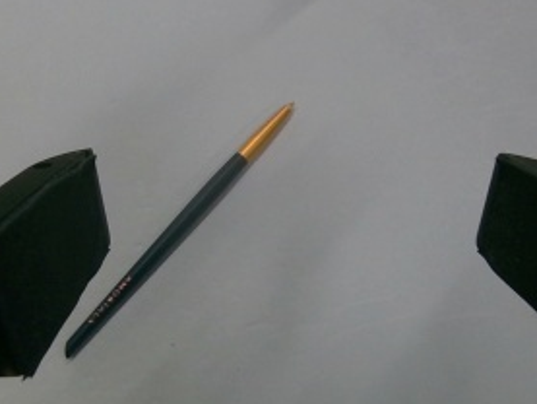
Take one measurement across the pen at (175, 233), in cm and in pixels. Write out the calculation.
Real span ~ 14.7 cm
Edges: (66, 353), (291, 107)
Span in the image = sqrt((291 - 66)**2 + (353 - 107)**2) = 333 px
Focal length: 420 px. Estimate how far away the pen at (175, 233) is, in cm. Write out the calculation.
Distance from the camera = focal length * real span / span in the image = 420 * 14.7 / 333 = 18.5 cm
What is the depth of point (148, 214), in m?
0.19
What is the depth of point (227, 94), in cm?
21.3
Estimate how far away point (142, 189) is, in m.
0.19
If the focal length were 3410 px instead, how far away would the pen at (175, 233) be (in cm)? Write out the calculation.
Distance from the camera = focal length * real span / span in the image = 3410 * 14.7 / 333 = 150.5 cm
